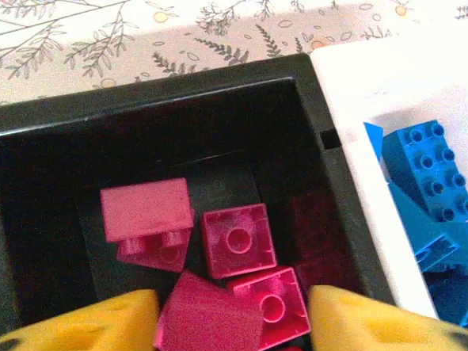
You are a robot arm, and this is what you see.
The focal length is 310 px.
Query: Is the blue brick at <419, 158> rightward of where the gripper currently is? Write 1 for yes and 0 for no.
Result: 1
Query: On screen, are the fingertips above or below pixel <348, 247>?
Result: In the image, the fingertips are below pixel <348, 247>.
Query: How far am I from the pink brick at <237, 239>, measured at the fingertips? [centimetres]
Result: It's 6.1 centimetres.
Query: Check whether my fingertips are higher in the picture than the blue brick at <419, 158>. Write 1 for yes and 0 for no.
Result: 0.
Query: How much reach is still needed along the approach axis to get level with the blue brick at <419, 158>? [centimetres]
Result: It's 10.1 centimetres.
